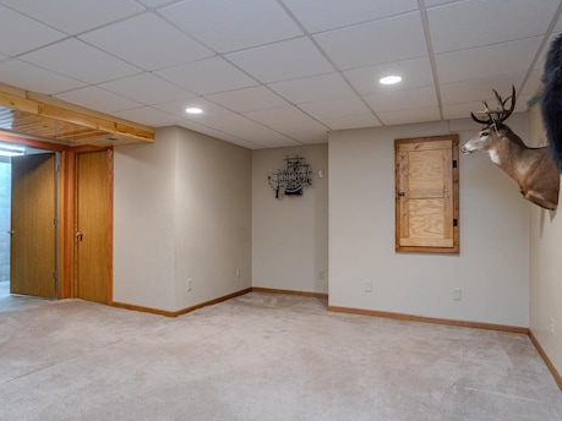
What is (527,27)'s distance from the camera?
2.40 metres

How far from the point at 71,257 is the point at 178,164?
7.55 ft

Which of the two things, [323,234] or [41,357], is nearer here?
[41,357]

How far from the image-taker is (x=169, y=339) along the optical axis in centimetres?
387

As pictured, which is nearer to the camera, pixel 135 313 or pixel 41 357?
pixel 41 357

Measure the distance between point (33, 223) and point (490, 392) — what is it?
603cm

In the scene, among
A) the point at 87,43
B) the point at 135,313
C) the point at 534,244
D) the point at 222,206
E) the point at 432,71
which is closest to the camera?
the point at 87,43

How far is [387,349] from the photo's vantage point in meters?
3.69

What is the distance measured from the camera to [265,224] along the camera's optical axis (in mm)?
6410

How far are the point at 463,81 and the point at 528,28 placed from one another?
893 mm

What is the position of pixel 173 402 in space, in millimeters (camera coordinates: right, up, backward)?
(-721, -1279, -2582)

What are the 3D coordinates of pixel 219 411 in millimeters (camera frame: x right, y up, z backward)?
(-391, -1279, -2468)

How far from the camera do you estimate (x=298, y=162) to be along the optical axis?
619 cm

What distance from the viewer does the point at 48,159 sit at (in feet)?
18.4

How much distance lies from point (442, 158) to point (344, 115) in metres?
1.28

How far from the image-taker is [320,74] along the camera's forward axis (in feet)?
10.1

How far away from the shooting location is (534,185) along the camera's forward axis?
330 centimetres

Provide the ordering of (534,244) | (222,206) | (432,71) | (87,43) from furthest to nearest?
(222,206), (534,244), (432,71), (87,43)

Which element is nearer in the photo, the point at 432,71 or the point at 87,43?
the point at 87,43

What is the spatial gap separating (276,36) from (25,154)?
518 centimetres

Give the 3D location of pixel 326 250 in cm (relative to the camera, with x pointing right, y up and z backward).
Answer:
(68, -60, -599)

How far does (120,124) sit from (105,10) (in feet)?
8.38

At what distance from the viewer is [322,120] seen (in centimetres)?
457
